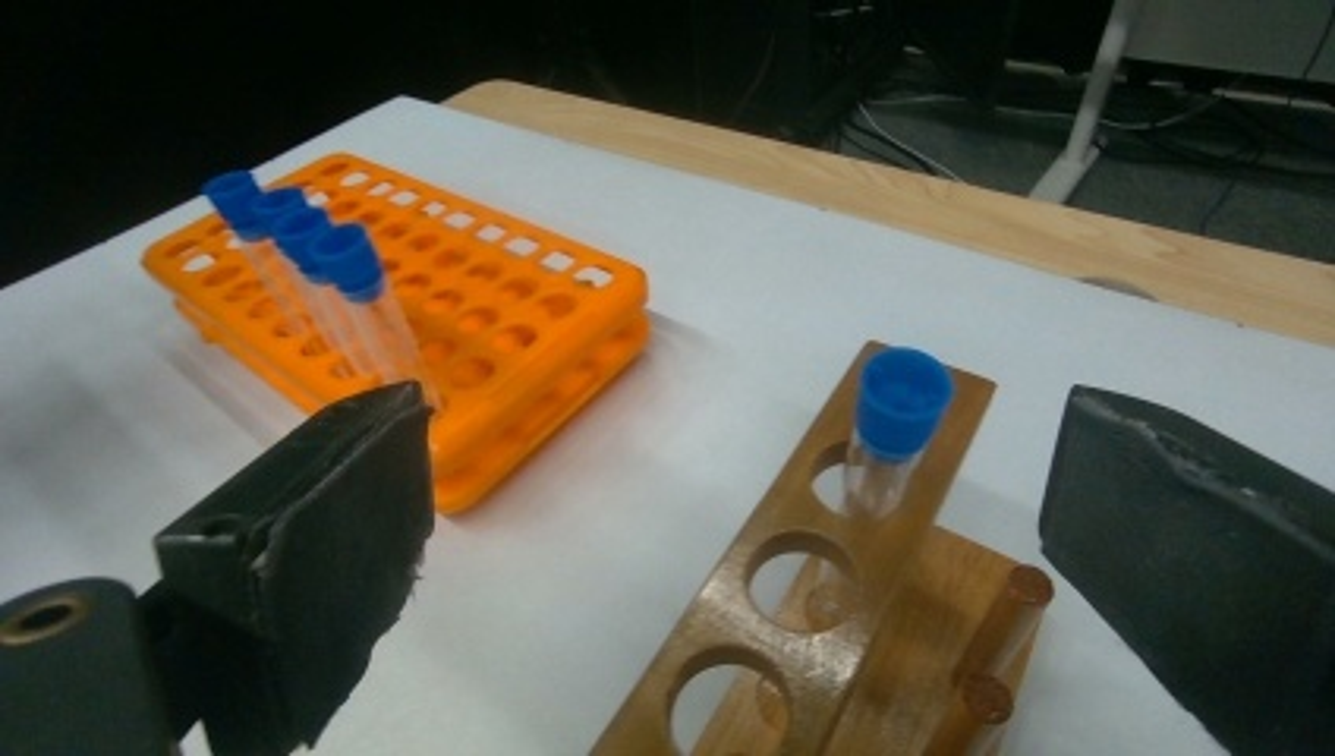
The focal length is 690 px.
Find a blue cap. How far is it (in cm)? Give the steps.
Location: (905, 389)
Edge pixels: (873, 453), (922, 354)
Size in the image = sqrt((922 - 873)**2 + (453 - 354)**2) = 110 px
Actual size ~ 2.0 cm
Distance from the camera = focal length * actual size / size in the image = 690 * 2.0 / 110 = 12.5 cm
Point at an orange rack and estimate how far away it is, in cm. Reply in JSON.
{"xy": [521, 303], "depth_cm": 27.8}
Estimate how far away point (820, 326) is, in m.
0.321
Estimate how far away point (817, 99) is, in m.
1.634
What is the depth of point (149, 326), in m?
0.378
